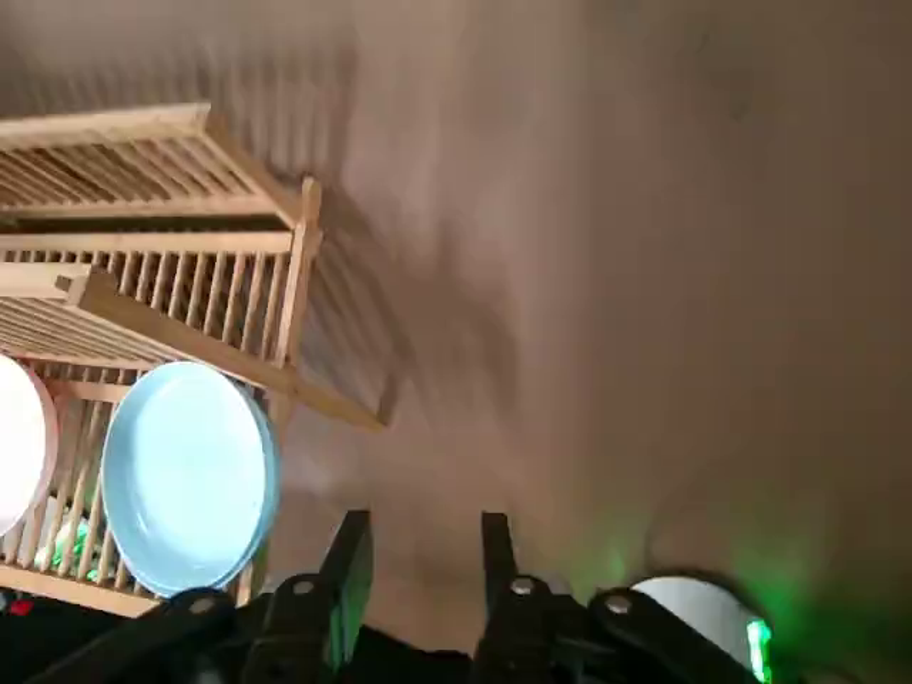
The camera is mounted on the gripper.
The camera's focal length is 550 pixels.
From the tips of the fingers, how far forward along the approach axis is the blue plate @ (187,475), in inches? Roughly is fine.
13 in.
How far does the blue plate @ (187,475) sit to either side of the jaws, in inches? Roughly is fine.
Left: 9 in.
